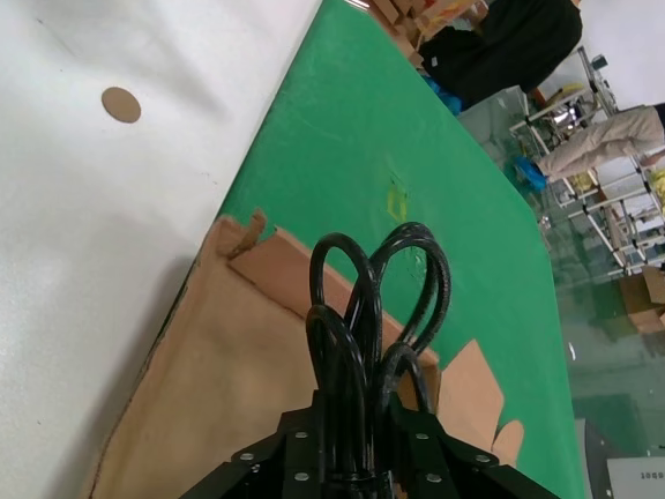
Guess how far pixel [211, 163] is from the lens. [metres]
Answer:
0.332
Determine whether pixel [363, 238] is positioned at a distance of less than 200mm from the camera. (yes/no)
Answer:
No.
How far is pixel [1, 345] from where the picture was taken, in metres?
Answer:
0.202
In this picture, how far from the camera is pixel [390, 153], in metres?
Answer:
0.528
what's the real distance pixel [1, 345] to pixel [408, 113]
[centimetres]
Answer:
52.3
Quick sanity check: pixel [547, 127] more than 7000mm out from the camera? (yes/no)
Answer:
No.
